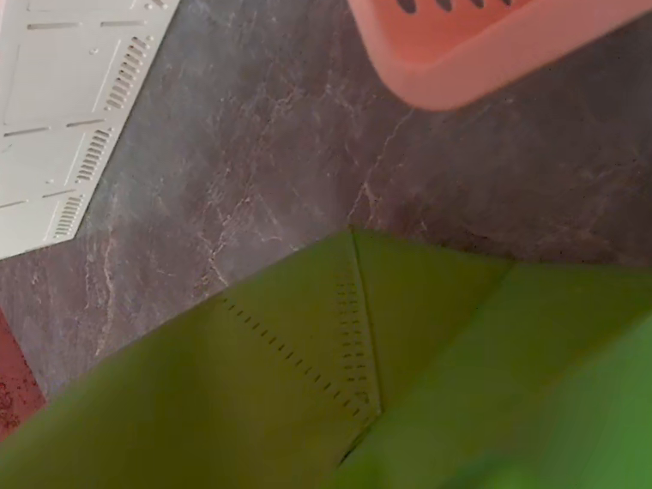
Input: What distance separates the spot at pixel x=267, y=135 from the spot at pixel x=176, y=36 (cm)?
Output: ~8.2 cm
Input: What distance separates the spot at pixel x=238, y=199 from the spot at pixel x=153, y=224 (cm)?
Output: ~10.1 cm
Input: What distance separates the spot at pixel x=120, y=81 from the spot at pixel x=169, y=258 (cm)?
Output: ~11.0 cm
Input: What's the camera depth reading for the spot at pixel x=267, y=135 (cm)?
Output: That's 29.9 cm.
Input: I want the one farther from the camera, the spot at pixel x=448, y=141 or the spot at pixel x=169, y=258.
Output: The farther one is the spot at pixel x=169, y=258.
